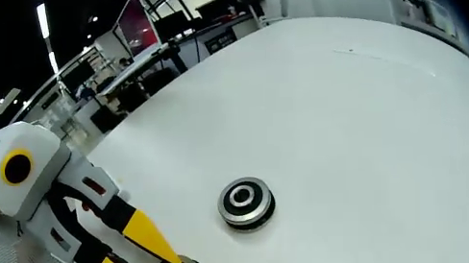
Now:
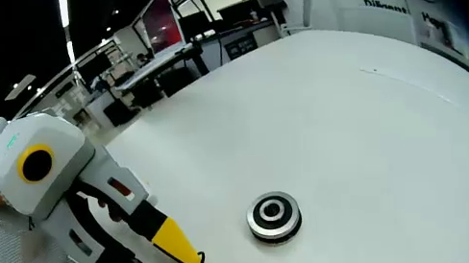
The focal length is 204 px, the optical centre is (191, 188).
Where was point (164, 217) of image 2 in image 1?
[133, 210]
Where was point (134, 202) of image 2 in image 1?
[105, 197]
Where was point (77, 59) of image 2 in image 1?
[60, 70]
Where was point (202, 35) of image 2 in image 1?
[182, 34]
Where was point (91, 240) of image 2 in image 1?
[70, 236]
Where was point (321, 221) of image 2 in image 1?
[296, 202]
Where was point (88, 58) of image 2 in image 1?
[71, 67]
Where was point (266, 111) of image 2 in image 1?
[240, 101]
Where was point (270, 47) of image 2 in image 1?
[247, 39]
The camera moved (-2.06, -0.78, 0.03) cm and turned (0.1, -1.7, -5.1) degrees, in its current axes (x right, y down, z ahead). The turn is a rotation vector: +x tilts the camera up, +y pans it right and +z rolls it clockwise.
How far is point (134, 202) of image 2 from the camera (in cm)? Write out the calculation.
Same point in image 1: (105, 197)
Lens distortion: too large to triangulate
Estimated depth ≈ 13.9 cm
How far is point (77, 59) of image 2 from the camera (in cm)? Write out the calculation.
Same point in image 1: (60, 70)
Lens distortion: too large to triangulate
Estimated depth ≈ 384.2 cm
